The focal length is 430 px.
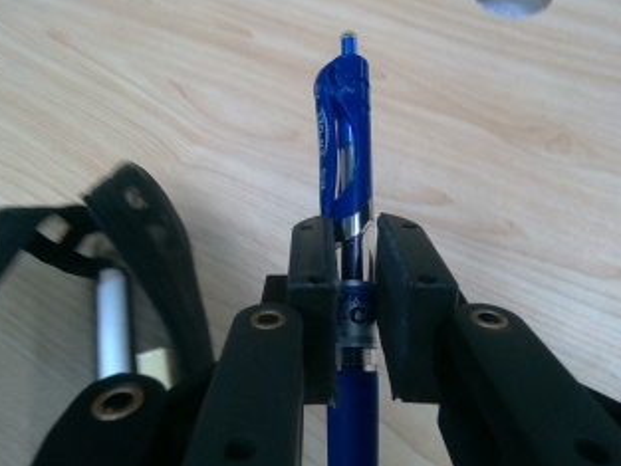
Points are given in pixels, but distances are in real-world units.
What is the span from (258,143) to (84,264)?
0.371 feet

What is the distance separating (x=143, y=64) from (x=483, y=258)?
0.247 m

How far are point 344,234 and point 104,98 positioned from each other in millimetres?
238

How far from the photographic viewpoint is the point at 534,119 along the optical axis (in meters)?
0.237

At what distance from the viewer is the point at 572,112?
9.33 inches

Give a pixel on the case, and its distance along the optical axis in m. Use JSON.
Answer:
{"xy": [48, 324], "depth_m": 0.214}

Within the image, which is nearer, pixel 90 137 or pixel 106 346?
pixel 106 346

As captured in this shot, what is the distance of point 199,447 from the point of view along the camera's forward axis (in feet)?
0.162

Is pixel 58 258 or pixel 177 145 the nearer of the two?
pixel 58 258

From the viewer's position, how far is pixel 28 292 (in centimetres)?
22.3

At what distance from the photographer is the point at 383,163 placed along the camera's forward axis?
23.5cm

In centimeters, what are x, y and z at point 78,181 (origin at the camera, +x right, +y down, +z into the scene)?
(-13.6, -3.0, 25.1)

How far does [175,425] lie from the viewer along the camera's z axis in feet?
0.207

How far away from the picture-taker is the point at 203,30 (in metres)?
0.298

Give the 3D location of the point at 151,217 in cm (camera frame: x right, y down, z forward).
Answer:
(-6.1, -0.6, 16.5)

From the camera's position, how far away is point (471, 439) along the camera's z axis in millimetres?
65

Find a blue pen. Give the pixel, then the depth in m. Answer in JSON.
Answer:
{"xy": [344, 145], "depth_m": 0.114}

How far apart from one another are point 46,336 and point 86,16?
0.241 metres

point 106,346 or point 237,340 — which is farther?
point 106,346
